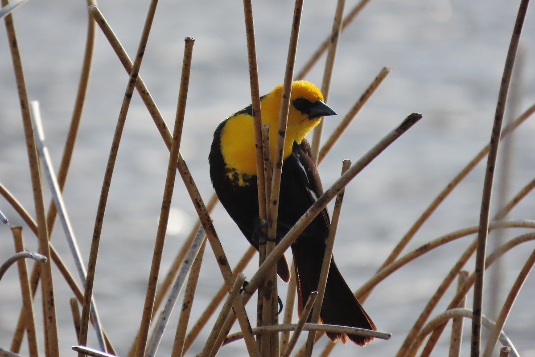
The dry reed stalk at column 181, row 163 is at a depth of 0.791 m.
